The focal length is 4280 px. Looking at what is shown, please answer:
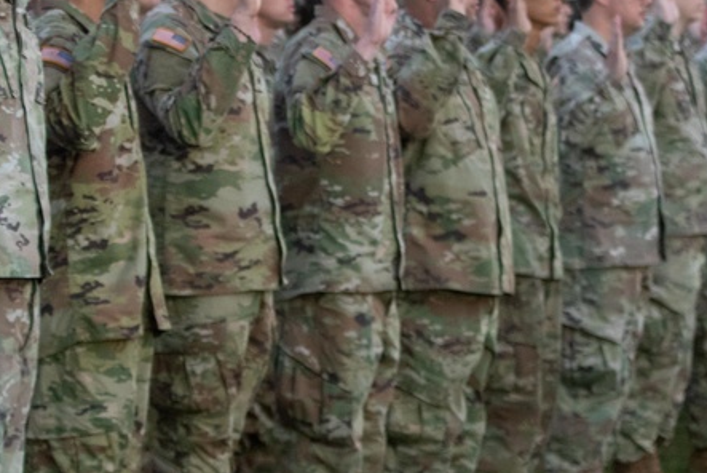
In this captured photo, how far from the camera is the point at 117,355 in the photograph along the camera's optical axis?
38.4ft

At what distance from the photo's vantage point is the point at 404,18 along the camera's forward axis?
1521cm

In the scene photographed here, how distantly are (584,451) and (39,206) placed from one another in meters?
6.80

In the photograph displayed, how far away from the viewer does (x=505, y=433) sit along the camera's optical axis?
15854 mm

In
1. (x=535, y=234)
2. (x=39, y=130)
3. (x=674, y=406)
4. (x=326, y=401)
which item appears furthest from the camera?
(x=674, y=406)

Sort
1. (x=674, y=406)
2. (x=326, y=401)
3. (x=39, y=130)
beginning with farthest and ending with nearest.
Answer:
(x=674, y=406) > (x=326, y=401) > (x=39, y=130)

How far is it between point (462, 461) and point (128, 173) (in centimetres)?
366

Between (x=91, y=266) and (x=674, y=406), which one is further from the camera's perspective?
(x=674, y=406)

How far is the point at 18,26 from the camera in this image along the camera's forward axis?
10.7m

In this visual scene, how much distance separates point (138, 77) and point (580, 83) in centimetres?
482

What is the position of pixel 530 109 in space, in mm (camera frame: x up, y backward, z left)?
(477, -16097, -667)

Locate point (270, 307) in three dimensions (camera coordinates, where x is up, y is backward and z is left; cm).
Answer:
(-21, -1268, 25)

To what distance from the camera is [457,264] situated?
14.4 meters

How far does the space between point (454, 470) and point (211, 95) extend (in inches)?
131

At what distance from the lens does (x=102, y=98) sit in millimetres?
11360

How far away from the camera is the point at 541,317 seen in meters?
16.0

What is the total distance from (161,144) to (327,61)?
0.94 meters

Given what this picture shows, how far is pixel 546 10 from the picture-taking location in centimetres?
1682

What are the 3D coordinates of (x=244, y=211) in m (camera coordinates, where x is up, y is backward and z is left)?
(0.07, -12.42, 0.31)

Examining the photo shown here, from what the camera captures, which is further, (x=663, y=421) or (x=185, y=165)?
(x=663, y=421)

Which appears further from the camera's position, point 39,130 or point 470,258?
point 470,258

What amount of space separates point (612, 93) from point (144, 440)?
4700 mm

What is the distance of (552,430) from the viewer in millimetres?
17142
